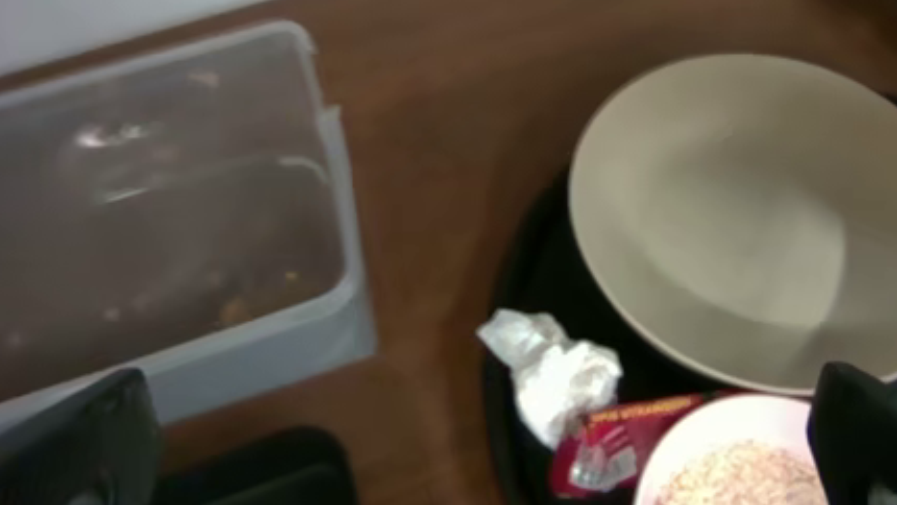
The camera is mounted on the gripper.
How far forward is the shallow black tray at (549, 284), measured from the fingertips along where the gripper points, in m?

~0.244 metres

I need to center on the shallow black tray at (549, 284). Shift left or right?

right

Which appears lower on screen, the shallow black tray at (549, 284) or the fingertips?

the fingertips

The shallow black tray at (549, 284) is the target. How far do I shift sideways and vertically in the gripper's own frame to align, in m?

right: 0.033 metres, then down: 0.158 metres

